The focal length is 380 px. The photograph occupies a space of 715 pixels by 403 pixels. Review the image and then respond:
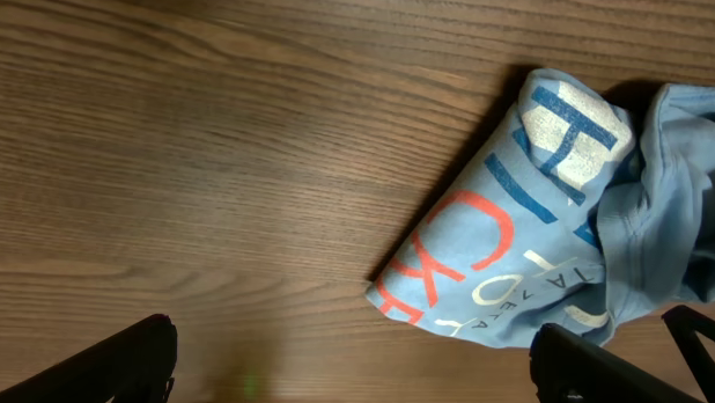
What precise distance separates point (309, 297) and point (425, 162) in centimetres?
13.6

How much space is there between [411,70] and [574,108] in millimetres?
84

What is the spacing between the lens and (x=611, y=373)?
0.067 meters

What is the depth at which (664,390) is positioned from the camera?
6.1 centimetres

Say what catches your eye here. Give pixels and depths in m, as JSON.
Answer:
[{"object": "shirt", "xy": [540, 214], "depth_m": 0.207}]

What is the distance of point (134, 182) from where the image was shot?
215mm

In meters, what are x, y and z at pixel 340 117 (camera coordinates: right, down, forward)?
(-0.009, -0.047, 0.209)

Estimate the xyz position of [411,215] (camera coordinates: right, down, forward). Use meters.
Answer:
(0.036, 0.010, 0.256)

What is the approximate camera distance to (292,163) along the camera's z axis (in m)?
0.221

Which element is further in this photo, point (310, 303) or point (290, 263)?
point (310, 303)

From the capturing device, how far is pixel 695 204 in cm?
19.6

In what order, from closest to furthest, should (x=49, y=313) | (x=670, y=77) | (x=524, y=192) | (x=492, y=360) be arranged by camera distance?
(x=524, y=192) → (x=670, y=77) → (x=49, y=313) → (x=492, y=360)

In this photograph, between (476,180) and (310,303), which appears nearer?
(476,180)

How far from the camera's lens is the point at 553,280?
0.819ft

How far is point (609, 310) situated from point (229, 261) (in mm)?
251

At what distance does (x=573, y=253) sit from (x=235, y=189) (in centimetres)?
20.7

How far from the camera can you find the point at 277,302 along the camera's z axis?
0.285 meters

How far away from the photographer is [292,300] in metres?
0.287
